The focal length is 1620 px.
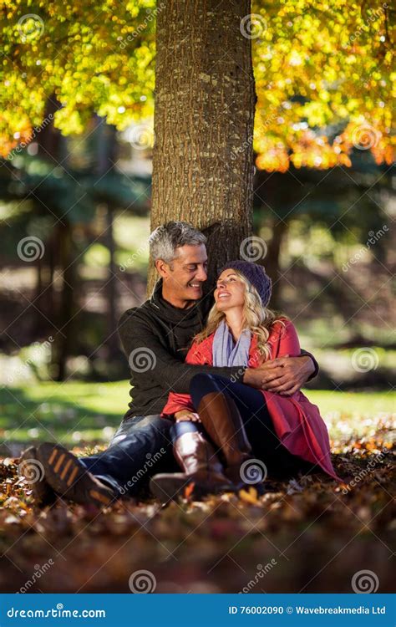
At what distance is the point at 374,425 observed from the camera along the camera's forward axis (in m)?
17.0

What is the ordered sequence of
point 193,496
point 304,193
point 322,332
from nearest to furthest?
point 193,496, point 304,193, point 322,332

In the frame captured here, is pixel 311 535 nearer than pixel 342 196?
Yes

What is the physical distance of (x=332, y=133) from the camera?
92.4ft

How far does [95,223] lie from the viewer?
39.3m

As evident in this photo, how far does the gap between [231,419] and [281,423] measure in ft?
2.34

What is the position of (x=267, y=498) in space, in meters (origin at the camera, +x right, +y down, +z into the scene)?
(0.35, 0.92, 8.06)

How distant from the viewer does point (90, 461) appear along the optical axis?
8.98m

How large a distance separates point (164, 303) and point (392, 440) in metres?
3.83

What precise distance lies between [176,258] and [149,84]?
6.79 m

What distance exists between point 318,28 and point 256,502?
9.02 metres

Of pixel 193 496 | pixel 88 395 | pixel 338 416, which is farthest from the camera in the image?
pixel 88 395

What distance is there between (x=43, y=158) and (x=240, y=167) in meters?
20.3

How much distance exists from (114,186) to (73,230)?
11.9ft

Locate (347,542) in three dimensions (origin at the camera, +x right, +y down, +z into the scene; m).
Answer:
(0.62, 0.94, 6.65)

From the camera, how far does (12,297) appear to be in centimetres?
3944

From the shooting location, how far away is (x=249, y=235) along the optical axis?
38.3ft

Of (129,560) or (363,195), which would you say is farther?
(363,195)

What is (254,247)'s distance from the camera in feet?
40.7

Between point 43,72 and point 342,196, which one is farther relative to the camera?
point 342,196

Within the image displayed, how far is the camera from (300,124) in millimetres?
18500

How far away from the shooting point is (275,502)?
793 cm

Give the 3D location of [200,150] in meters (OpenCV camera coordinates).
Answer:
(0.02, -1.14, 11.30)
